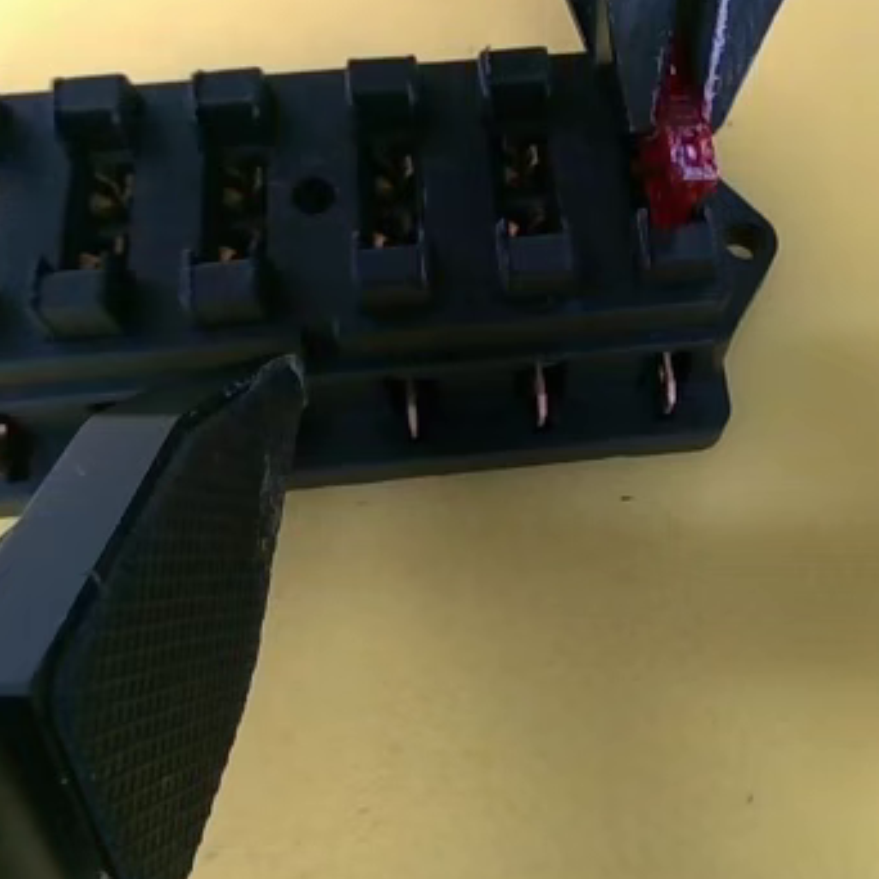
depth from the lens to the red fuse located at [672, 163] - 0.10 m.
